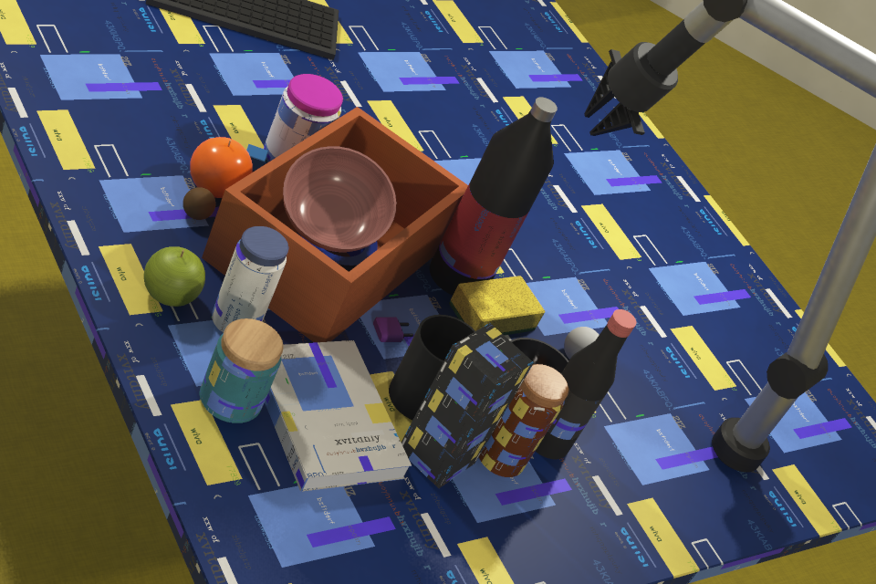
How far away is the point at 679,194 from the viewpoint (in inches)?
93.93

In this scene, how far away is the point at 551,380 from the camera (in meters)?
1.724

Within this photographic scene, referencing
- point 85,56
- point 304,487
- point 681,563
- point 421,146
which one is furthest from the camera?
point 421,146

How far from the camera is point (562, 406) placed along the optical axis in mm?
1729

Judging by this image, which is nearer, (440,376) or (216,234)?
(440,376)

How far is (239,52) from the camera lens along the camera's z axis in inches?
87.86

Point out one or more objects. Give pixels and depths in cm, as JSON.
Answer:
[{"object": "bottle", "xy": [587, 385], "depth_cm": 175.9}, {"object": "charger", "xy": [390, 329], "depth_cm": 189.0}]

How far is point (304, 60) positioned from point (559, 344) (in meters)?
0.632

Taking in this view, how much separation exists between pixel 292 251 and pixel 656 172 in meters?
0.832

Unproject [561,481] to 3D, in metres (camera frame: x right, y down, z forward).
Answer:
(0.155, 0.237, 1.827)

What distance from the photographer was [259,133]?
6.915ft

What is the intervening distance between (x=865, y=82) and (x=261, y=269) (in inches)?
28.75

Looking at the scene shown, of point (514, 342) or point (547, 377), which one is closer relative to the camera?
point (547, 377)

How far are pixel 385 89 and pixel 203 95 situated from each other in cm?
31.5

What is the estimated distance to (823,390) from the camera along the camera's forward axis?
215.2cm

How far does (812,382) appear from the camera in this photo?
1853mm

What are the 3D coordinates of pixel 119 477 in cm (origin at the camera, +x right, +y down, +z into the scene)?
(-53.9, 31.5, 247.5)

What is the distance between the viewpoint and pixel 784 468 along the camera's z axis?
199.6 cm
